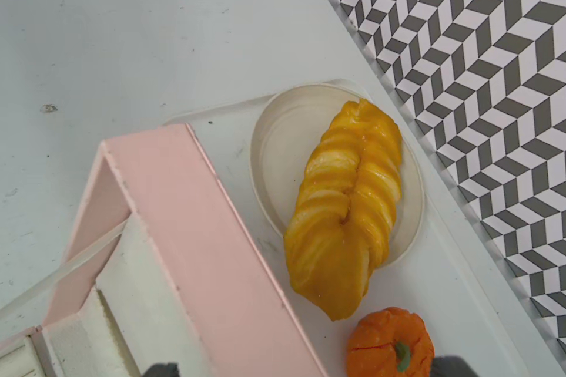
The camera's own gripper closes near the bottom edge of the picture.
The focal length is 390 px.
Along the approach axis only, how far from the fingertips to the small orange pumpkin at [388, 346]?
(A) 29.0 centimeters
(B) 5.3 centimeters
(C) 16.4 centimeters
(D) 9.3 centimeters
C
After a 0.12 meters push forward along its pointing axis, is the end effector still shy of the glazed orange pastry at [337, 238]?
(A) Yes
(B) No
A
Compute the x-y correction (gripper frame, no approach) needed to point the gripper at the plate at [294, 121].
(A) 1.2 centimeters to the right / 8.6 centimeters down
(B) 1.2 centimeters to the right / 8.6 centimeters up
A
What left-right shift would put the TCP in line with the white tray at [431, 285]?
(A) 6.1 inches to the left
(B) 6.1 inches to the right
B
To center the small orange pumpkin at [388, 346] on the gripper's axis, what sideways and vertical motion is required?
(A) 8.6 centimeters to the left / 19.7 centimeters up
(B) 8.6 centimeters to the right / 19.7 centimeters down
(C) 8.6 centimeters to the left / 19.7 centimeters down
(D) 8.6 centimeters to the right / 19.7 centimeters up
B
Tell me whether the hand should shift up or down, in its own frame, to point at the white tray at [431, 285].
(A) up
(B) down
B
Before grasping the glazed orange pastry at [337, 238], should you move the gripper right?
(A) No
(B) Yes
B
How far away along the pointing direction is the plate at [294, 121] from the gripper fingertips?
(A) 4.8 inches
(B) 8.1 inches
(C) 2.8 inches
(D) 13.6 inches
D
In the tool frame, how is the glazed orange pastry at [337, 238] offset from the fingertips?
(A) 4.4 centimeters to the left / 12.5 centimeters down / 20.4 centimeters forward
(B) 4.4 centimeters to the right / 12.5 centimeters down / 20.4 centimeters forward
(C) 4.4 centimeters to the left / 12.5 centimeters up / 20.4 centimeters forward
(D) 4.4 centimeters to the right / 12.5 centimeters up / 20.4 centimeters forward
B
